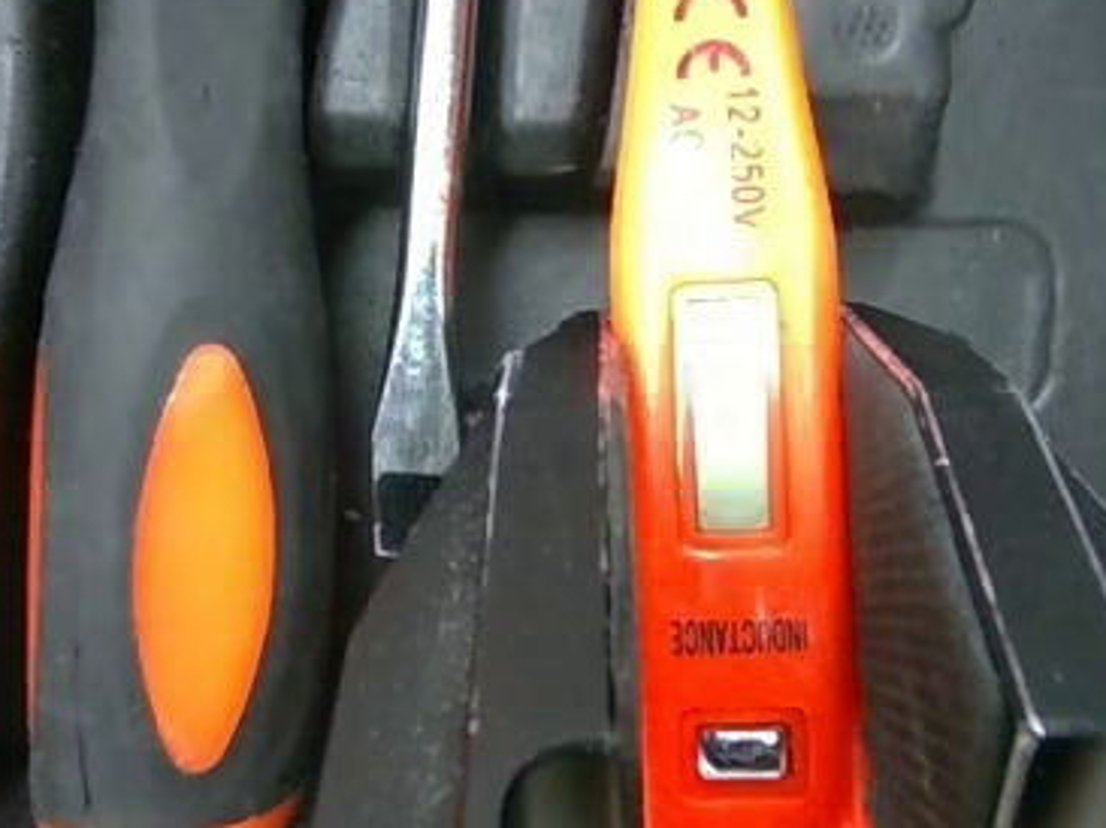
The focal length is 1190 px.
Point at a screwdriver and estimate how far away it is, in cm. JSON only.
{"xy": [179, 494], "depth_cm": 9.6}
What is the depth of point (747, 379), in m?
0.091
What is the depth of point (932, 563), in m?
0.068
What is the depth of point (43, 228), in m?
0.105
